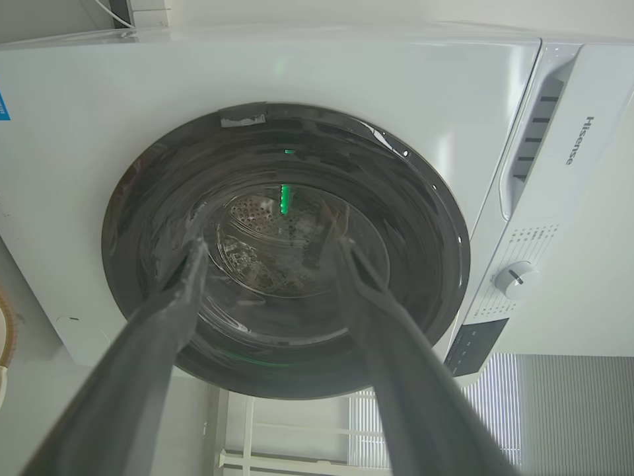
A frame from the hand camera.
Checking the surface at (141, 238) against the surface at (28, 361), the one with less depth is the surface at (141, 238).
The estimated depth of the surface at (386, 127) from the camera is 36 cm.
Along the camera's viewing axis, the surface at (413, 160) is 36 cm out.
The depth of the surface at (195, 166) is 35 cm.
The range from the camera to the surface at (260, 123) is 33 cm.
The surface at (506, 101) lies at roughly 36 cm from the camera.
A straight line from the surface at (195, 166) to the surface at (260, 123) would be 9 cm long.
